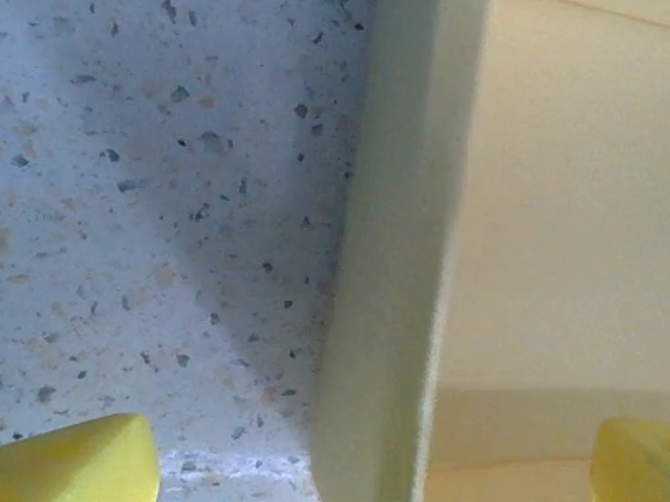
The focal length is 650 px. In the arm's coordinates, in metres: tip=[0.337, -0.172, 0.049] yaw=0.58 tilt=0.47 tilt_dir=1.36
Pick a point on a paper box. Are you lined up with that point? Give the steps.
Paper box: at (630, 246)
Going straight down, the gripper lands at: (372, 449)
Gap right in the picture ≈ 0.075 m
Gap up in the picture ≈ 0.018 m
Picture right, in the arm's axes = (cos(yaw), sin(yaw)) = (cos(0.58), sin(0.58)) = (0.836, 0.548)
Picture up, in the arm's axes = (-sin(yaw), cos(yaw)) = (-0.548, 0.836)
Move = gap right × picture right + gap up × picture up = 0.075 × (0.836, 0.548) + 0.018 × (-0.548, 0.836) = (0.053, 0.056) m
Goal = tip + move = (0.337, -0.172) + (0.053, 0.056) = (0.390, -0.116) m
Length of the move = √(0.053² + 0.056²) = 0.077 m
Lined up (within 0.02 m)? 0.077 ≥ 0.02, so no
